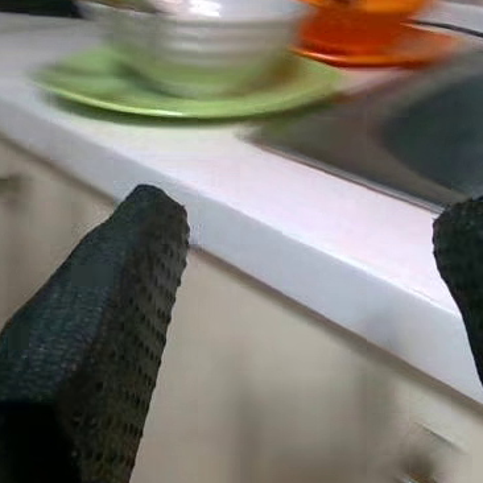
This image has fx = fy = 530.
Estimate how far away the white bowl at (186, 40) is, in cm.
36.2
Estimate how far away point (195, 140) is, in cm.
33.4
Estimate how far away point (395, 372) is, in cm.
24.0
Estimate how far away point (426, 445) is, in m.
0.242
